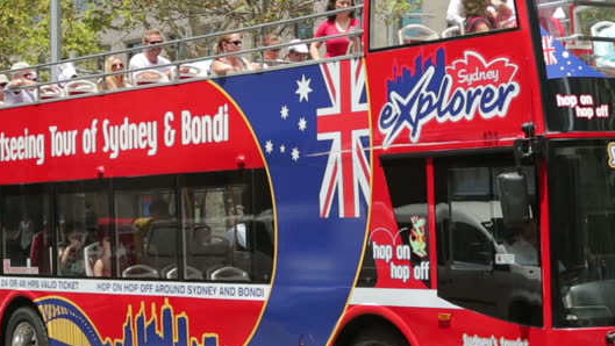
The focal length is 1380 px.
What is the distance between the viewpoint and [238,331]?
1255cm

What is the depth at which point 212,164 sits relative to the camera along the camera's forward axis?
1305 centimetres

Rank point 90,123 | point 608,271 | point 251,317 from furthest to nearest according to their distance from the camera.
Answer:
1. point 90,123
2. point 251,317
3. point 608,271

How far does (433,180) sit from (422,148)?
0.88ft

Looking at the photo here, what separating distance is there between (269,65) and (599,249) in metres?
4.21

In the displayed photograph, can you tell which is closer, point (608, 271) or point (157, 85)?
point (608, 271)

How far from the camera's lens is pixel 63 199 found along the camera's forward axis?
50.2ft

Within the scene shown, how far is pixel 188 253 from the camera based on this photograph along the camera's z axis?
520 inches

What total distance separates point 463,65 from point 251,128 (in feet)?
9.51

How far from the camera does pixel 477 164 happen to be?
1013cm

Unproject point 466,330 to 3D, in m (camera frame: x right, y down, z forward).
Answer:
(1.16, 1.15, 10.06)

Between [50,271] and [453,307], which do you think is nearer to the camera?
[453,307]

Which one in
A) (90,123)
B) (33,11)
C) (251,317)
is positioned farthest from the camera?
(33,11)

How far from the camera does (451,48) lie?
10.3 metres

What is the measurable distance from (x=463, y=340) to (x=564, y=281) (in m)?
1.11

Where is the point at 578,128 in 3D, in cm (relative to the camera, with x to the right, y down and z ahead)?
(186, -31, 941)

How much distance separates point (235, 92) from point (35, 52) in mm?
29007

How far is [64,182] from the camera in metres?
15.3

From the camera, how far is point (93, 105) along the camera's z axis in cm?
1490

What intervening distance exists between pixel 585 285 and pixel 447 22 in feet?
7.83

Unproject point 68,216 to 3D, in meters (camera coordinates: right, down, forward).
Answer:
(-2.60, 0.47, 15.18)

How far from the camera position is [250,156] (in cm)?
1253

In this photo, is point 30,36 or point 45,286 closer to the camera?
point 45,286
